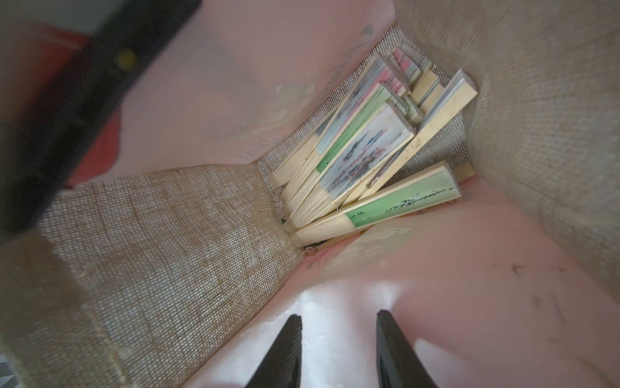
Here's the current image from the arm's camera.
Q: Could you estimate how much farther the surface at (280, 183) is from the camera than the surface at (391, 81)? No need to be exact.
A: 9 cm.
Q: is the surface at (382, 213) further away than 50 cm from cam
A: No.
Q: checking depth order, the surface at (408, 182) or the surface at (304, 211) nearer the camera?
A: The surface at (408, 182).
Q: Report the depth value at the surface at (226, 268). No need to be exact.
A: 20 cm.
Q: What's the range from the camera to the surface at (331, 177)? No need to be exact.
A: 22 cm.
